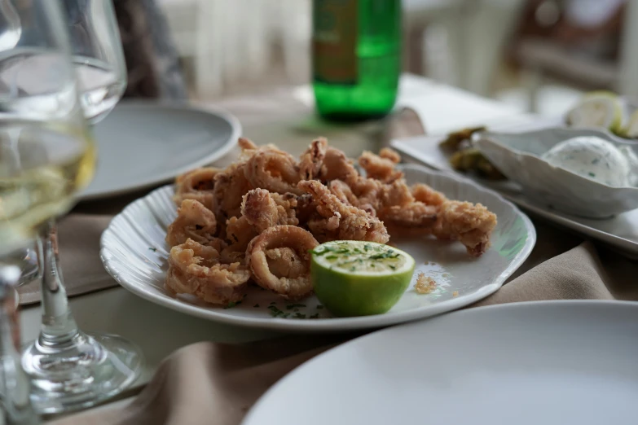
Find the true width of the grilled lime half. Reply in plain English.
The grilled lime half: about 5.3 centimetres.
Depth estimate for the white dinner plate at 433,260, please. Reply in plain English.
63.5 centimetres.
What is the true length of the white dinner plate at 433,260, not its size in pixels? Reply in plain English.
Best guess, 25.1 centimetres.
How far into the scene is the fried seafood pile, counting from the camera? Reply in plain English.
Looks like 60.9 centimetres.
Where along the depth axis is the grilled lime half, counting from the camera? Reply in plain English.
Roughly 53.4 centimetres from the viewpoint.
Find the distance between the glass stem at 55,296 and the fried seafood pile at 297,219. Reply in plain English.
My estimate is 15.7 centimetres.
